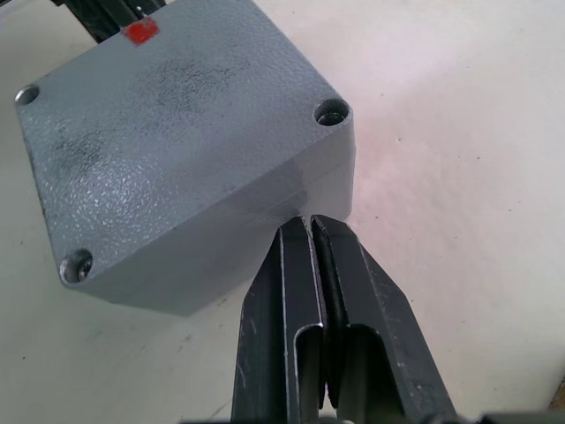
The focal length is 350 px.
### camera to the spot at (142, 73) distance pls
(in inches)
3.8

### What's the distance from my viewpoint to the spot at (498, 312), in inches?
4.5

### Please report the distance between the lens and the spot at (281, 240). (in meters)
0.080

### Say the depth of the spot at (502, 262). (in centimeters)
12.1

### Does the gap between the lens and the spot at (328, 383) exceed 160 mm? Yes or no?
No

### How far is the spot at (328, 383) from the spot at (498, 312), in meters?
0.082

